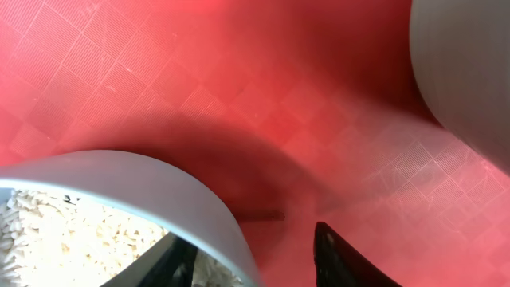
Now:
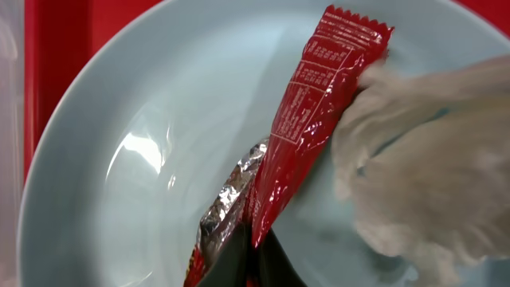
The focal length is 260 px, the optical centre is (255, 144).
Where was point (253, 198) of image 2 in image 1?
moved
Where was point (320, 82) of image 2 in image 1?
out of view
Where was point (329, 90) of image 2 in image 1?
out of view
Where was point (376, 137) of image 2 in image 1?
out of view
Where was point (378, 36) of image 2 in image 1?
moved
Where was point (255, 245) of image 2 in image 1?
on the gripper
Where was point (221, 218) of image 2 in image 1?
moved
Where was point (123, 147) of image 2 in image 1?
out of view
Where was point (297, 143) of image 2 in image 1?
out of view
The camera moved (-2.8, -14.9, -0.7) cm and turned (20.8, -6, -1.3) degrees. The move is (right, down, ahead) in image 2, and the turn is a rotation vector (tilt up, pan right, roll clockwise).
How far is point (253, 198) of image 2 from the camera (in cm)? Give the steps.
In image 1: it moved, so can't triangulate
Estimated depth ≈ 8.3 cm
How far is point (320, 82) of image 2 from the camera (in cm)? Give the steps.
In image 1: out of view, so can't triangulate
Estimated depth ≈ 8.1 cm
